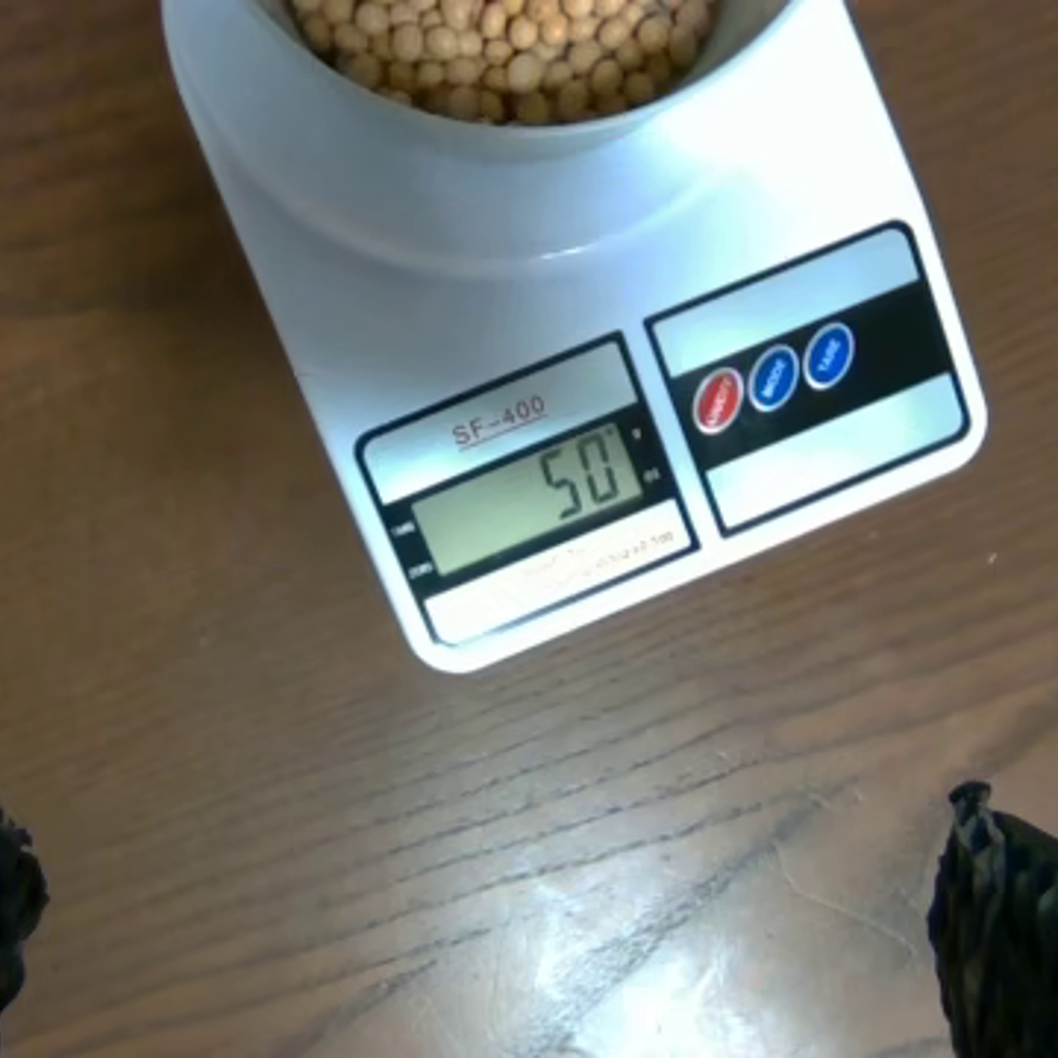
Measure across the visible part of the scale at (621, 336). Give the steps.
Physical size ≈ 15.0 cm
Edge pixels: (286, 349), (884, 110)
Size in pixels = √((884 − 286)² + (349 − 110)²) = 644 px
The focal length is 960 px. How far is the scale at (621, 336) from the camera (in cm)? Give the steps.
Distance from the camera = focal length × physical size ÷ size in pixels = 960 × 15.0 ÷ 644 = 22.4 cm
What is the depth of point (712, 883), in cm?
24.4
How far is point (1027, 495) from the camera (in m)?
0.25
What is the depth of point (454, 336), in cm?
21.9
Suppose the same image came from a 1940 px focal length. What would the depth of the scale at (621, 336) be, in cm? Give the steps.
Distance from the camera = focal length × physical size ÷ size in pixels = 1940 × 15.0 ÷ 644 = 45.2 cm
